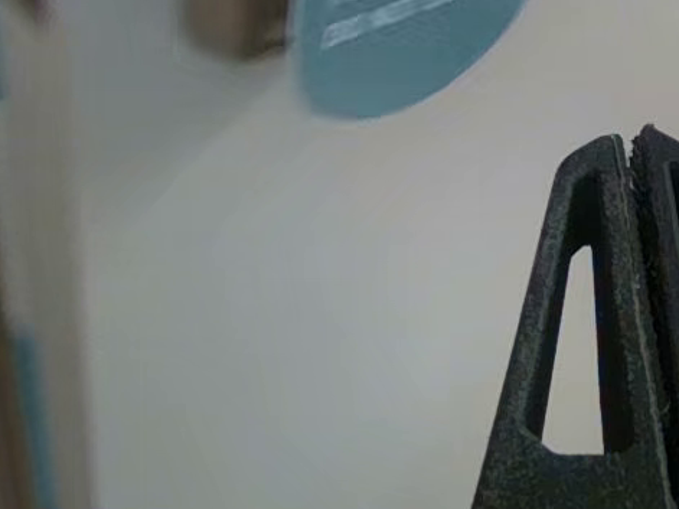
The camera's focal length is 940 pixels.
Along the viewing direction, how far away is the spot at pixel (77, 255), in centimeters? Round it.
33 cm
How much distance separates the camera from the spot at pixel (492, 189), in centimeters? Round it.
46 cm
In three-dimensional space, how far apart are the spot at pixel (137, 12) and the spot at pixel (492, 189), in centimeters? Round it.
23 cm
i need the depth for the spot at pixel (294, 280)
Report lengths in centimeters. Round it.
41 cm
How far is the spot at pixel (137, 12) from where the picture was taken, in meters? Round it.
0.28 m
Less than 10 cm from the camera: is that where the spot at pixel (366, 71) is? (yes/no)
no
